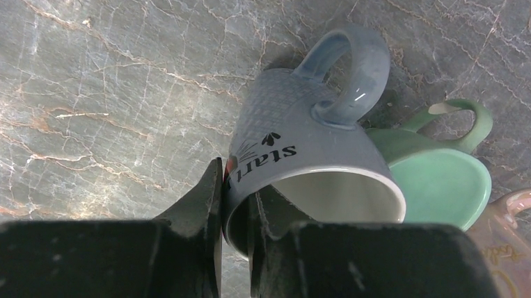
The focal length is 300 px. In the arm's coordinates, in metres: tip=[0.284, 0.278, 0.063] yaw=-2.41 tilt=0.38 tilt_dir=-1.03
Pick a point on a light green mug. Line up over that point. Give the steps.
Light green mug: at (442, 178)
Spot straight below the gripper: (230, 117)
Error right in the image ≈ 0.128 m
Error up in the image ≈ -0.026 m
Image right, in the arm's axes = (cos(yaw), sin(yaw)) = (cos(-2.41), sin(-2.41)) = (-0.744, -0.668)
Image up, in the arm's axes = (-sin(yaw), cos(yaw)) = (0.668, -0.744)
Move = error right × image right + error up × image up = 0.128 × (-0.744, -0.668) + (-0.026) × (0.668, -0.744) = (-0.113, -0.066) m
Target = tip + move = (0.284, 0.278) + (-0.113, -0.066) = (0.171, 0.212) m
Distance to move = √((-0.113)² + (-0.066)²) = 0.131 m
Already lined up (within 0.02 m)? 0.131 ≥ 0.02, so no
